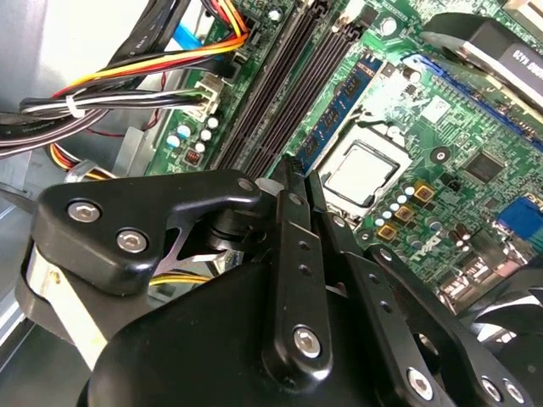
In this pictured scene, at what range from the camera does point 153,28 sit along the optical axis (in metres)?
0.131

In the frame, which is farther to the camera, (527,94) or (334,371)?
(527,94)

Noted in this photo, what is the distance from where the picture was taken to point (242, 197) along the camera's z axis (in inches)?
4.37

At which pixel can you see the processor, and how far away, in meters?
[361, 174], 0.213 meters

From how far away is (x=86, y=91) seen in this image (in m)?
0.144

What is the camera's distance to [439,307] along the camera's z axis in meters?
0.106

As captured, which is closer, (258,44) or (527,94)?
(527,94)

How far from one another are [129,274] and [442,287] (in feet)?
0.863

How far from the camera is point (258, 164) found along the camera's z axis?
0.213 m

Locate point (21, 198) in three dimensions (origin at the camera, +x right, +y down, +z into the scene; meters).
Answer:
(-0.119, -0.001, 0.159)

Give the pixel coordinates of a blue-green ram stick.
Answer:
(344, 97)

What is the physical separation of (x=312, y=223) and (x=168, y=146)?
12.2 centimetres

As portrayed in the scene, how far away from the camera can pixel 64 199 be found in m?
0.075

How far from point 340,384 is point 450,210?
7.96 inches

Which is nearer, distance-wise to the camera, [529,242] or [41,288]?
[41,288]

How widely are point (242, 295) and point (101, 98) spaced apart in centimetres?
11.3

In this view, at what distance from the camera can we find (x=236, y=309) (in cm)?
7.3

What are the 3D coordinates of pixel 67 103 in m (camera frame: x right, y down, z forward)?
(-0.086, -0.041, 0.140)

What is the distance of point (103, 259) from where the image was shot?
0.068 meters
